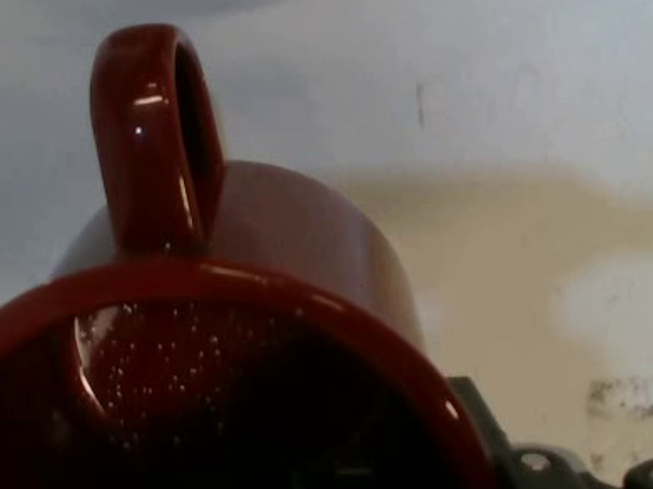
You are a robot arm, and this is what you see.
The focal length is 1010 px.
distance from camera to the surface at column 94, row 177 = 10.8 inches.
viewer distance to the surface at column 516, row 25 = 10.1 inches.
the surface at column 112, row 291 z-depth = 5.0 inches.
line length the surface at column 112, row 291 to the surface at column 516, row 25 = 6.3 inches.
